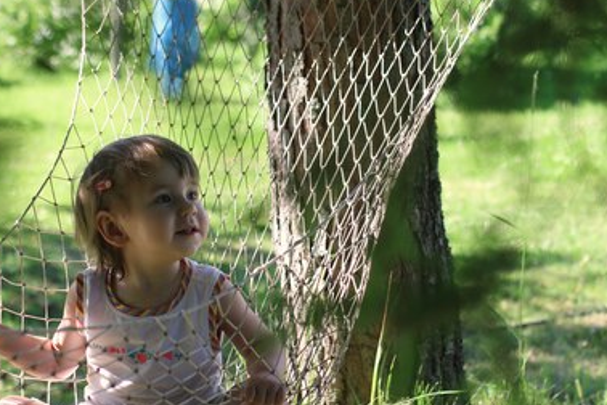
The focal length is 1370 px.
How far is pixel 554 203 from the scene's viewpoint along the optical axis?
47.6 inches

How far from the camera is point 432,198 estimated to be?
260 cm

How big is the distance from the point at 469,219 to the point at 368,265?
284cm

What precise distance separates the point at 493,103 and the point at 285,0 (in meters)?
1.36

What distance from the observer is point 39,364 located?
228 cm

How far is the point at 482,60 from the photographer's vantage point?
128 cm

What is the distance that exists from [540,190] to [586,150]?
65mm

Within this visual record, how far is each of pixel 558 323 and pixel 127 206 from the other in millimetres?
2217

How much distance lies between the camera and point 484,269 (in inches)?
51.6

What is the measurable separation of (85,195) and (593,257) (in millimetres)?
2770

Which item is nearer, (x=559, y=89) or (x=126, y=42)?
(x=559, y=89)

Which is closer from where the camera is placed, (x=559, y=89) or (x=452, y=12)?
(x=559, y=89)

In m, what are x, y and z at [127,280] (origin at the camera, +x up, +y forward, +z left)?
(-0.13, 2.35, 0.30)

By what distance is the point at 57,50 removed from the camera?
5.71 feet

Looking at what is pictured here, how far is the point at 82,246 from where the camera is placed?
7.98ft

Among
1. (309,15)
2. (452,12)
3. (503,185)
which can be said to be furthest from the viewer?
(452,12)

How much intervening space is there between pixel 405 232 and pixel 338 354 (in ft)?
0.81

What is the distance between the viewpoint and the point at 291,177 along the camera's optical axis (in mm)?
2581

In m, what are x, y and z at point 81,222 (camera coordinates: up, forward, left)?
(-0.03, 2.33, 0.38)

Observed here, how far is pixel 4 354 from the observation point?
222 cm

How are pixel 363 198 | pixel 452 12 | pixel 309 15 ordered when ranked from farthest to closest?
pixel 452 12, pixel 309 15, pixel 363 198

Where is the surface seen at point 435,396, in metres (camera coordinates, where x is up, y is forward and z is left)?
(-0.37, 2.61, -0.25)

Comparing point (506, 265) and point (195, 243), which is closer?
point (506, 265)
